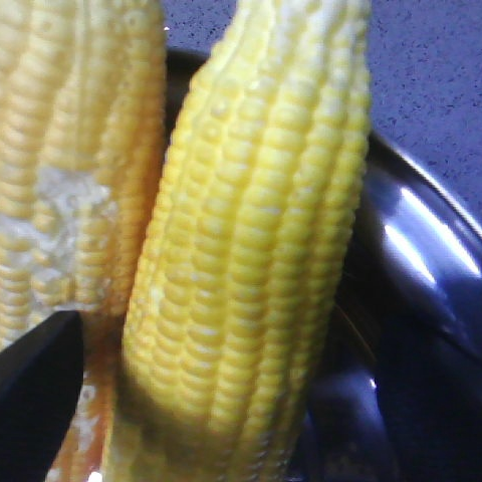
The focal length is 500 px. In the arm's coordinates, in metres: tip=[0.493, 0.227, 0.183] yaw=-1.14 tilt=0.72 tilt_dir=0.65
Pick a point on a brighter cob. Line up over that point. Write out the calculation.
Brighter cob: at (257, 251)
Spot straight below the gripper: (238, 349)
Offset right in the picture ~ 0.009 m
Offset up in the picture ~ 0.016 m
Picture right, in the arm's axes = (cos(yaw), sin(yaw)) = (cos(-1.14), sin(-1.14)) = (0.418, -0.909)
Picture up, in the arm's axes = (-sin(yaw), cos(yaw)) = (0.909, 0.418)
Move = offset right * picture right + offset up * picture up = 0.009 * (0.418, -0.909) + 0.016 * (0.909, 0.418) = (0.018, -0.001) m
Target = tip + move = (0.493, 0.227) + (0.018, -0.001) = (0.511, 0.226) m
Distance to move = sqrt(0.018**2 + (-0.001)**2) = 0.018 m
Already lined up (within 0.02 m)? 0.018 < 0.02, so yes
